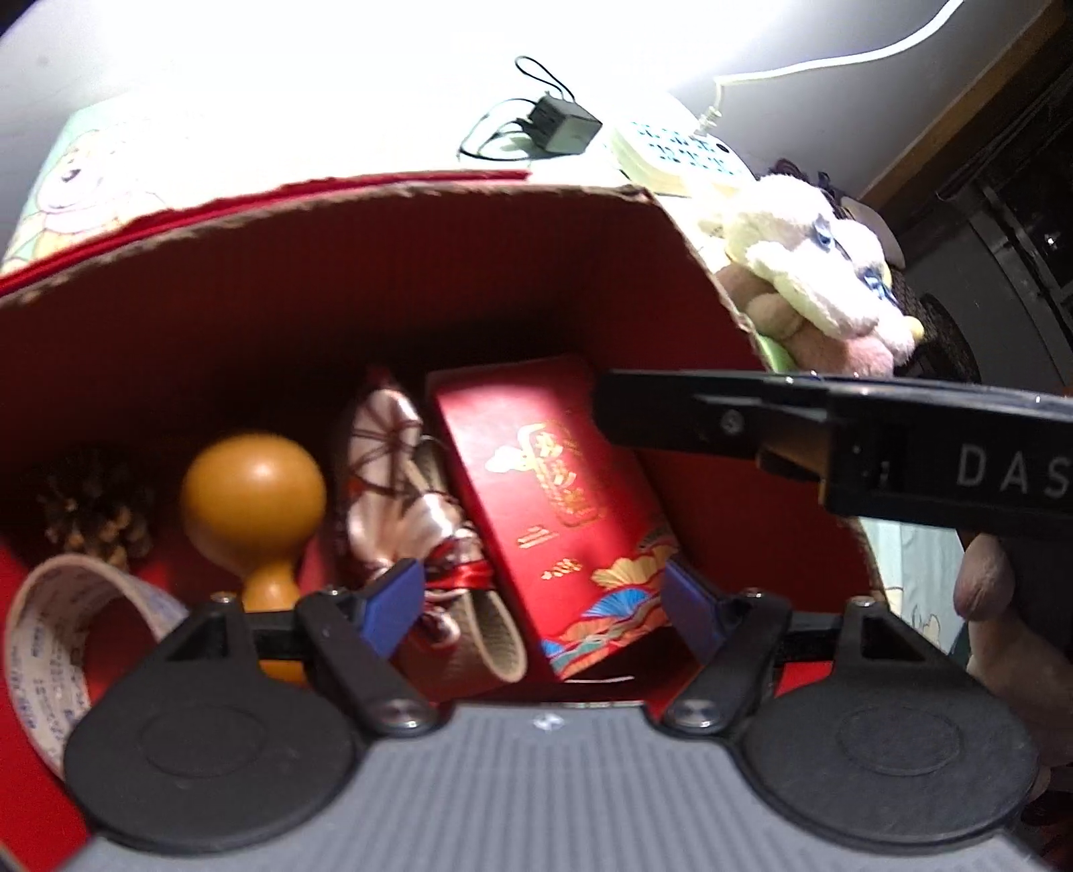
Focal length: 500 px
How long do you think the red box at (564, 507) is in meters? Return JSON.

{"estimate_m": 0.128}

